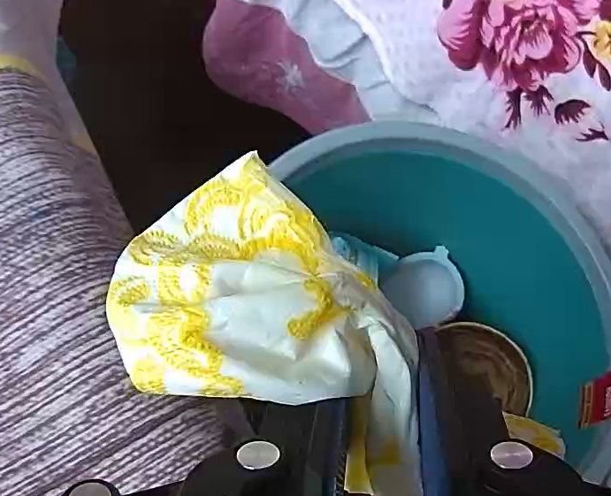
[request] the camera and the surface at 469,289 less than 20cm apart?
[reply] No
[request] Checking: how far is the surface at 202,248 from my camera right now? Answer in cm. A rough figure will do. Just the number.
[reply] 11
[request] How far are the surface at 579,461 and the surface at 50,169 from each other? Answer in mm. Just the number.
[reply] 282
